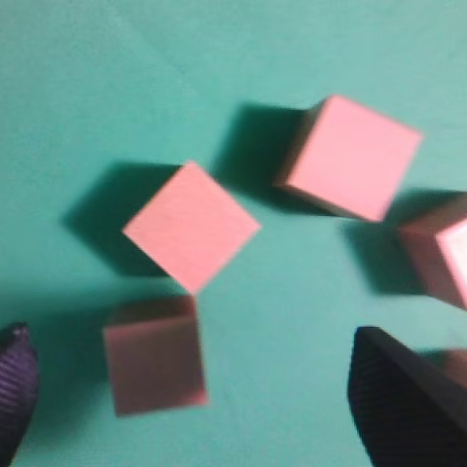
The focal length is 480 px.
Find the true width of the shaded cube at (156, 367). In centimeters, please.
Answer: 2.9cm.
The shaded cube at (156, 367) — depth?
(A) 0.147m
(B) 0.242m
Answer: (A)
